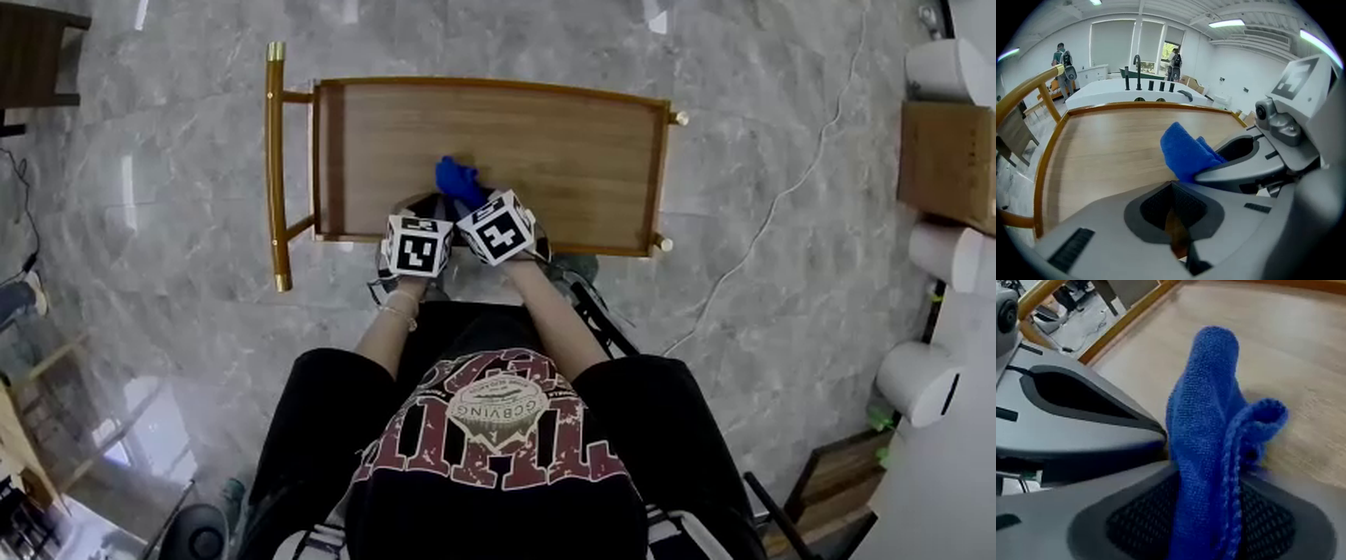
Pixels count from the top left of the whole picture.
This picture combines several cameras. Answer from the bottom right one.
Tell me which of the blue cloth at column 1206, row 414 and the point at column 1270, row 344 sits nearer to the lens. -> the blue cloth at column 1206, row 414
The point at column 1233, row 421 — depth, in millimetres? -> 95 mm
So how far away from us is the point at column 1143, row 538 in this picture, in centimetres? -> 8.2 cm
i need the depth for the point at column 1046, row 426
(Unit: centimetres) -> 8.3 cm
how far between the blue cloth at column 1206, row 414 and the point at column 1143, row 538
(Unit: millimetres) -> 63 mm
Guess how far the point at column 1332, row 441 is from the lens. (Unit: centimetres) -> 8.7 cm
